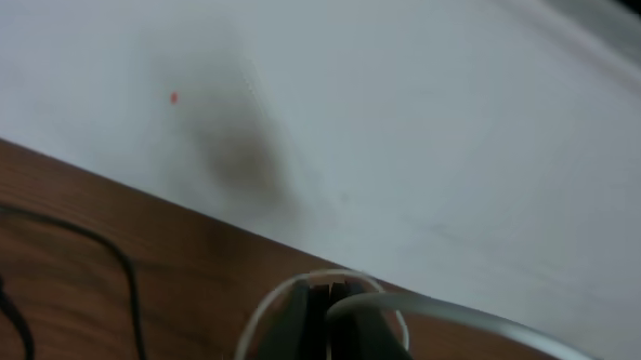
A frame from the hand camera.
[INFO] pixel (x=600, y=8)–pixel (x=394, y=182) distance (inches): 7.9
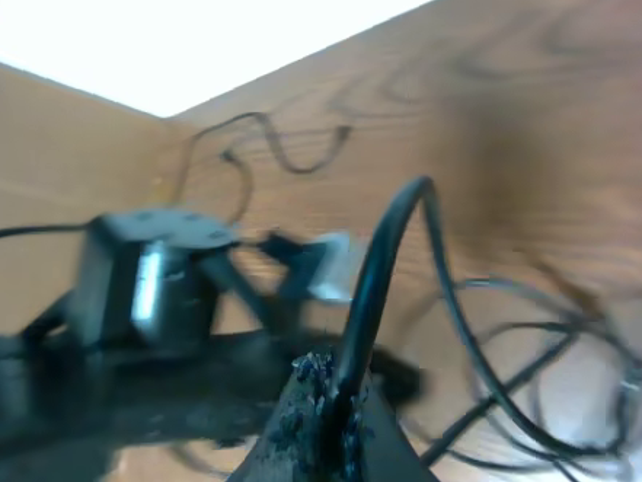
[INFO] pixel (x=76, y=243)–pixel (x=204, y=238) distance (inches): 31.1
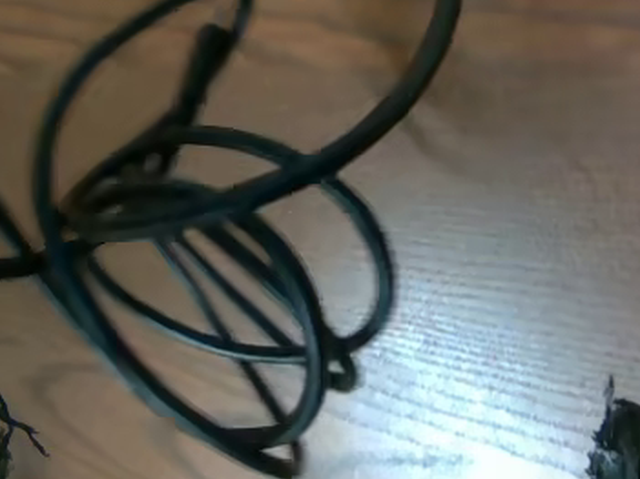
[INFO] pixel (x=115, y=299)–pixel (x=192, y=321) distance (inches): 2.2
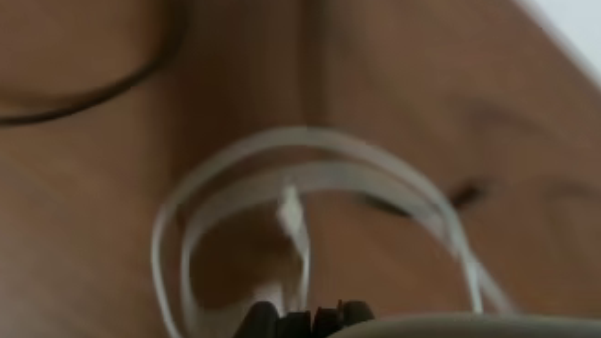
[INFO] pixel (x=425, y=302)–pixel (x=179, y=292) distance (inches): 6.2
